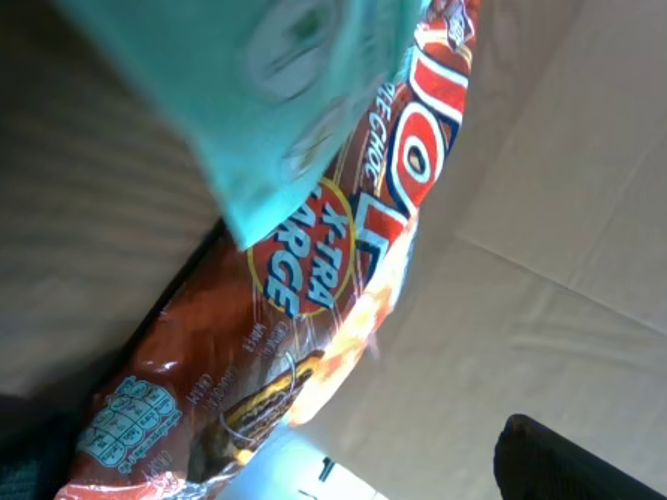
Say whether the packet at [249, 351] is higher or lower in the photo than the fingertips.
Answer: higher
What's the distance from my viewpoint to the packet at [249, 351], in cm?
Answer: 10.0 centimetres
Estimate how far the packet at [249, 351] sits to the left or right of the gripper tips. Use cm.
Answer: left 0.6 centimetres
